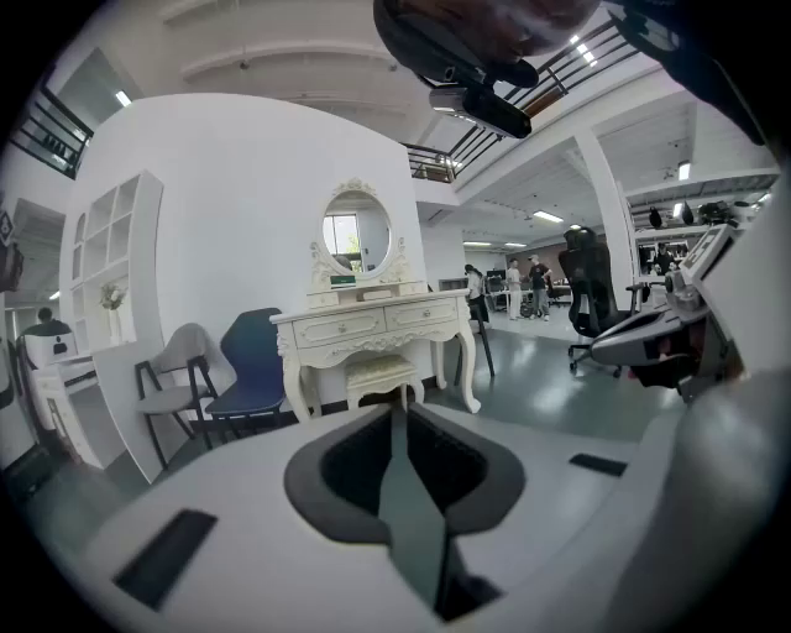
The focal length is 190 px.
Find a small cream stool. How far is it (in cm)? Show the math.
Pixel: (380, 375)
Edges: (346, 383), (420, 381)
Size in the image = √((420 − 346)² + (383 − 381)²) = 74 px
Physical size ≈ 33.3 cm
Depth = focal length × physical size / size in the image = 190 × 33.3 / 74 = 85.5 cm
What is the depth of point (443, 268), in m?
3.577
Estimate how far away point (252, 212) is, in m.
0.806
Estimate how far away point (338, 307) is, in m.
0.687
